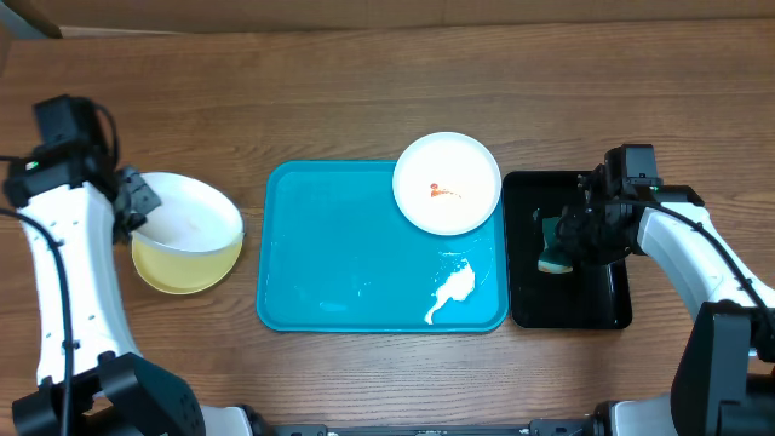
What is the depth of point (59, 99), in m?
0.569
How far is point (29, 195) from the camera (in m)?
0.487
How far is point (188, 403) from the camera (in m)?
0.474
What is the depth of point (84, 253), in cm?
45.7
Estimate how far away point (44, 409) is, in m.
0.393
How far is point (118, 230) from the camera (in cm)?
67.4
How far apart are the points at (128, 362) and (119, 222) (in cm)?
29.2
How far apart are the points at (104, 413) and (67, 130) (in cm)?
29.0
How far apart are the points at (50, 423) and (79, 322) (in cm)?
7.3
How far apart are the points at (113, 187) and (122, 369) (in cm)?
21.7
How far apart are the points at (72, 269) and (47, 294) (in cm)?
2.6
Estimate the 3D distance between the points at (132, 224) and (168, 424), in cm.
32.7
